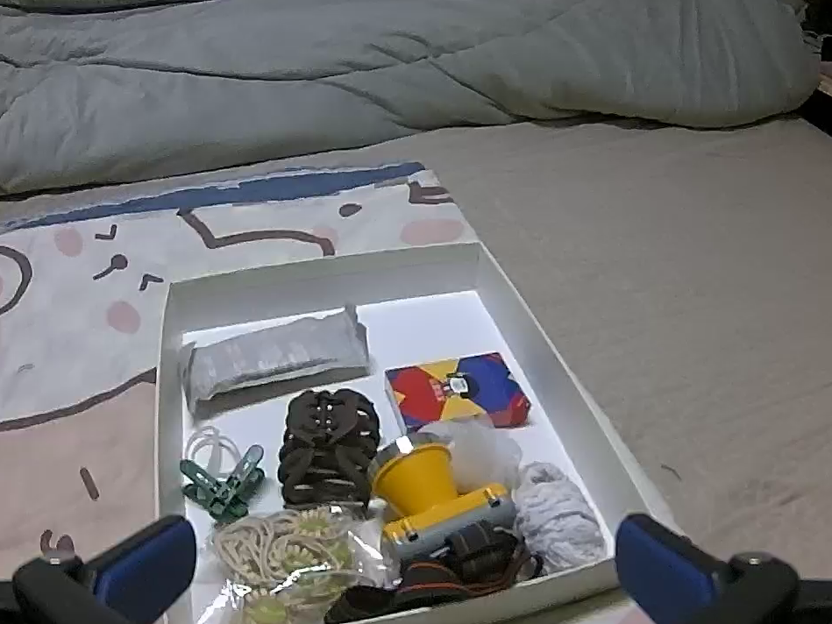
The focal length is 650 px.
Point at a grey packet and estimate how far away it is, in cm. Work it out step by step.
Pixel: (311, 346)
Edge pixels: (182, 376), (365, 338)
Apparent span = √((365 − 182)² + (376 − 338)²) = 187 px
True span ≈ 14.5 cm
Distance from the camera = focal length × true span ÷ apparent span = 650 × 14.5 ÷ 187 = 50.4 cm
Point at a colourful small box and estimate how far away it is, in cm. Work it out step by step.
Pixel: (472, 386)
Edge pixels: (396, 406), (520, 386)
Apparent span = √((520 − 396)² + (406 − 386)²) = 126 px
True span ≈ 9.1 cm
Distance from the camera = focal length × true span ÷ apparent span = 650 × 9.1 ÷ 126 = 46.9 cm
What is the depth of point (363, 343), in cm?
50.6
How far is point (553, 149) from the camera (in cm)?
87.8
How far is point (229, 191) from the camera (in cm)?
72.2
